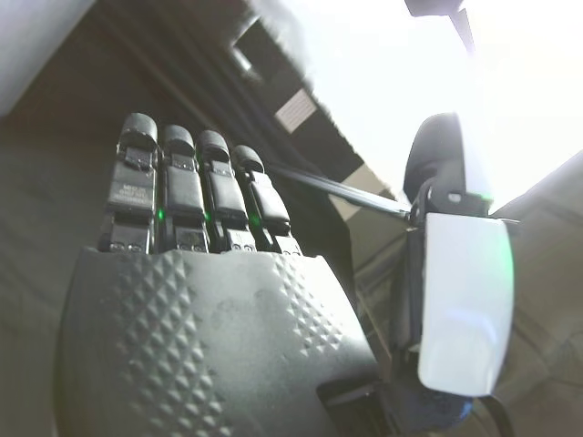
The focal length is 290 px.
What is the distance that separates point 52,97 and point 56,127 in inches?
2.19

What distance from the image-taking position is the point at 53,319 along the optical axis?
47.2 centimetres

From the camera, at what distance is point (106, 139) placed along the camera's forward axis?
57.2 centimetres

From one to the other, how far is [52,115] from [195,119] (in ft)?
0.875

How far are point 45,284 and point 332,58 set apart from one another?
0.628 metres

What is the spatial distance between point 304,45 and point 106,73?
38.7 cm

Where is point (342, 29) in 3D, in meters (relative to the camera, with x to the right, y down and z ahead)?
(0.083, -0.340, 0.467)

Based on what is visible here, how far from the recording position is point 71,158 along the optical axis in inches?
21.19

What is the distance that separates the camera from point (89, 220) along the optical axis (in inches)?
21.39

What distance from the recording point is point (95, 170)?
0.560m

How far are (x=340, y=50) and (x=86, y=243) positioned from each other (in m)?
0.575

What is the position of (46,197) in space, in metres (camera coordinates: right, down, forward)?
(-0.442, -0.068, 0.501)

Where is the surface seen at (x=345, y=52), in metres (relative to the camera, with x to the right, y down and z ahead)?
(0.091, -0.313, 0.488)

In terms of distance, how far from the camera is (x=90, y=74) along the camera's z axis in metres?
0.534

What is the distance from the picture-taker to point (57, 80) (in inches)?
20.38

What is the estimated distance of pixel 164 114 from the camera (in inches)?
23.64

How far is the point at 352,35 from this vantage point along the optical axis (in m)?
0.472
